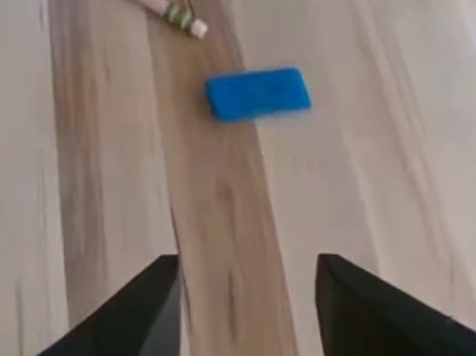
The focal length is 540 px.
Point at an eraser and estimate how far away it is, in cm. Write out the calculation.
Position in the image: (260, 91)
Edge pixels: (255, 72), (260, 119)
Size in the image = sqrt((260 - 255)^2 + (119 - 72)^2) = 47 px
Real size: about 2.2 cm
Distance = focal length * real size / size in the image = 540 * 2.2 / 47 = 25.3 cm
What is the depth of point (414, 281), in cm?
23.2
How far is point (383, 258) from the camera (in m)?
0.23
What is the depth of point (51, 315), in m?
0.20
